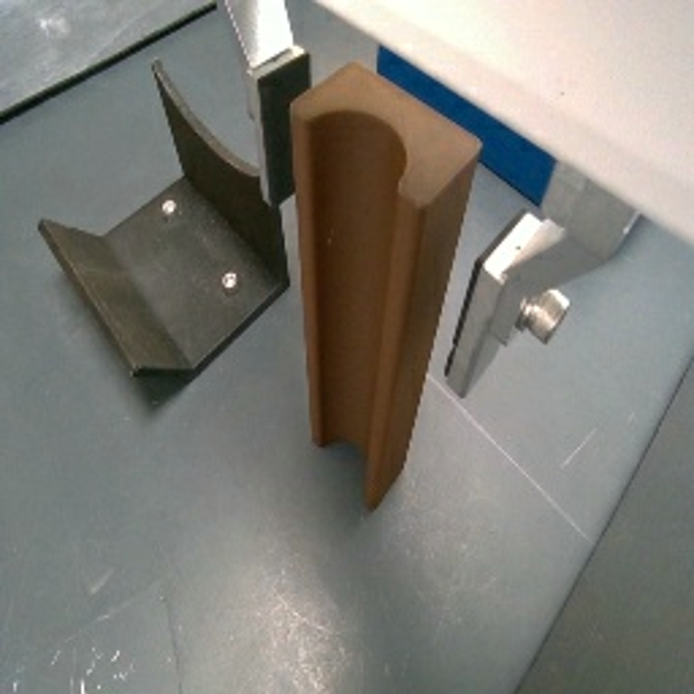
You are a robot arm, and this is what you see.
Of the two, the block at (367, 302) and pixel (63, 85), the farther is pixel (63, 85).
Looking through the camera, pixel (437, 294) is about 139 millimetres away.
As far as I can tell, pixel (261, 635) is 199 millimetres from the camera.
The distance from the camera to pixel (182, 375) is 257 millimetres.
The range from the camera to pixel (489, 383) is 255 millimetres.
Comparing pixel (169, 451) and pixel (126, 245), the smaller distance from the camera belongs to pixel (169, 451).
Going straight from the block at (367, 302) to pixel (169, 451) covers 145 millimetres.
